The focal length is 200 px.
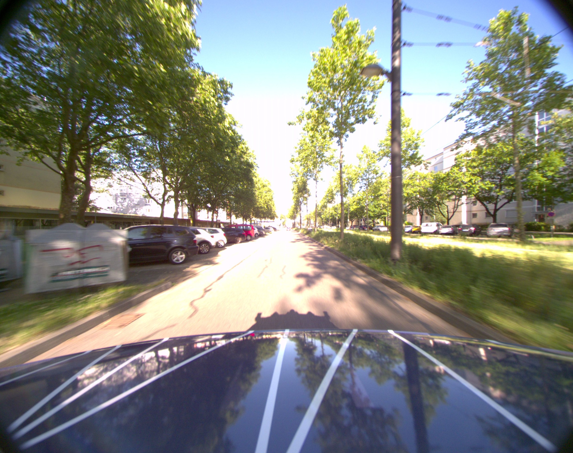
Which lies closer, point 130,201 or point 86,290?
point 86,290

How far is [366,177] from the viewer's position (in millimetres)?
38472

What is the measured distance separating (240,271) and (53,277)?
4636 mm

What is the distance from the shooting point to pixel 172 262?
8122 millimetres

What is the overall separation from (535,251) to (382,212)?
4027cm

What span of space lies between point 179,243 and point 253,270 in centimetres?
338

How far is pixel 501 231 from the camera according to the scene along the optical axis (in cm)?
2134

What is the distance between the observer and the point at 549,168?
1828cm

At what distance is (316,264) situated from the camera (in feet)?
28.5

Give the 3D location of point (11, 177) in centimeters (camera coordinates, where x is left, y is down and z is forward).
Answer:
(3063, -573, 2234)

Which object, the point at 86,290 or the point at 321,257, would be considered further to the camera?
the point at 321,257

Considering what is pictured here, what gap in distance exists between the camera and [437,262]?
205 inches

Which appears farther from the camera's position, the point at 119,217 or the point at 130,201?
the point at 130,201

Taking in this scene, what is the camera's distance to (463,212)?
45.9 meters

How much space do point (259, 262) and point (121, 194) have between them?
234 ft

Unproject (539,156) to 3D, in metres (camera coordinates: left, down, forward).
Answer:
(-27.65, -7.97, 22.12)

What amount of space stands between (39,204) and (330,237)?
35.4m

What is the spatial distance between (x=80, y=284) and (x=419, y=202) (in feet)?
164

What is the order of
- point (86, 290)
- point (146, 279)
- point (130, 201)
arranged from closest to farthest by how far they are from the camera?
point (86, 290) < point (146, 279) < point (130, 201)

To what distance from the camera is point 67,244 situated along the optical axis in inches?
164

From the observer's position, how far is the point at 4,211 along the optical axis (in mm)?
18853

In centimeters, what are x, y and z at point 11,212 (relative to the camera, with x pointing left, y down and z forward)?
(2660, -157, 1940)

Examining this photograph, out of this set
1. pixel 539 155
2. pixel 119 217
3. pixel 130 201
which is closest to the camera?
pixel 539 155
